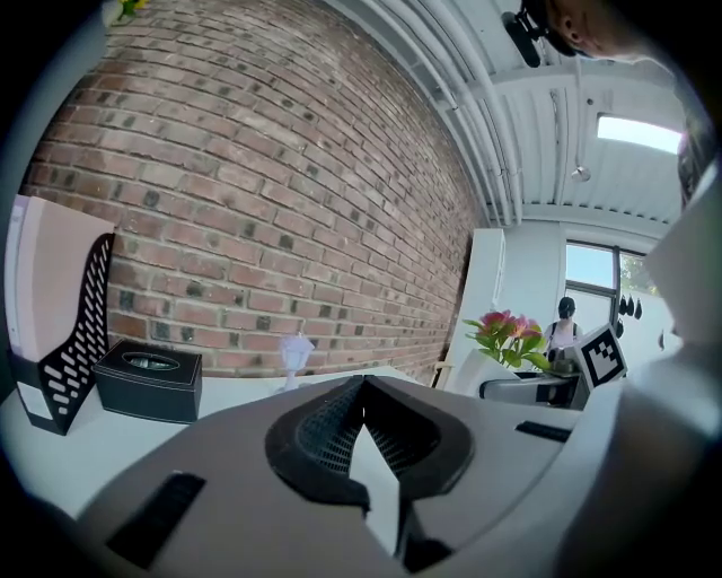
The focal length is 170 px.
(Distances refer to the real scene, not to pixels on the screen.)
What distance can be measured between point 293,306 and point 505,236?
2821mm

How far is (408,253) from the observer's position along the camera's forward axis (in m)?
0.82

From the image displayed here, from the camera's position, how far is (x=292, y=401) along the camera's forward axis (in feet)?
0.24

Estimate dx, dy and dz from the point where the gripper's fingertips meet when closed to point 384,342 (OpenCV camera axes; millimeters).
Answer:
(107, 212, 693)

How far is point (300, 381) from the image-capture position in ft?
1.61

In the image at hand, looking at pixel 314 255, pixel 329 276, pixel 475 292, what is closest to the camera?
pixel 314 255

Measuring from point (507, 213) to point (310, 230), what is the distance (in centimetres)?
246.8

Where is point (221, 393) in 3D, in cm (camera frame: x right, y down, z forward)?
(-33.6, 25.5, 30.3)

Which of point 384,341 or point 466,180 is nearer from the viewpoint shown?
point 384,341

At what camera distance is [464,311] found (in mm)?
1308

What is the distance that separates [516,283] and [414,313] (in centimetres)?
189.8

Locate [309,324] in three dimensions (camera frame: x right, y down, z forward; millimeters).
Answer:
(-165, 118, 532)

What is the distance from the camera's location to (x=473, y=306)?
4.146 feet

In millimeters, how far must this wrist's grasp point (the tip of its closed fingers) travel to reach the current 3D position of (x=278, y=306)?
424

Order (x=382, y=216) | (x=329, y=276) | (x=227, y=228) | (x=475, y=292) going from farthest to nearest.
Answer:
(x=475, y=292)
(x=382, y=216)
(x=329, y=276)
(x=227, y=228)

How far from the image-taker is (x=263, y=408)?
2.49 inches

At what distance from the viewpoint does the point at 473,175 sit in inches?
56.33

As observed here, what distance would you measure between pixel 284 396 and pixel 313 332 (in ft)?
1.60

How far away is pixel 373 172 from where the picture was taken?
59.9 cm

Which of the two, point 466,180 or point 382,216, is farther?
point 466,180

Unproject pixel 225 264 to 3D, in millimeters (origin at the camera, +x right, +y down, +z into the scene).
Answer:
(-333, -58, 351)

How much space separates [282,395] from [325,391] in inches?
0.94

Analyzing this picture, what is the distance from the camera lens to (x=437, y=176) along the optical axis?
36.46 inches

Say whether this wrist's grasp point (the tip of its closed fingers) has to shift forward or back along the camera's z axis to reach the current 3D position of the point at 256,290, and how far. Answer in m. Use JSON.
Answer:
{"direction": "forward", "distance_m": 0.303}

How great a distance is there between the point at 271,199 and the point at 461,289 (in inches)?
64.89

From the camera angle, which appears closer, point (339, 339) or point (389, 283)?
point (339, 339)

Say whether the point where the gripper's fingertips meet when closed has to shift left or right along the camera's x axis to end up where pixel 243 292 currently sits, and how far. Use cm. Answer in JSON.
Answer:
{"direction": "left", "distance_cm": 31.3}
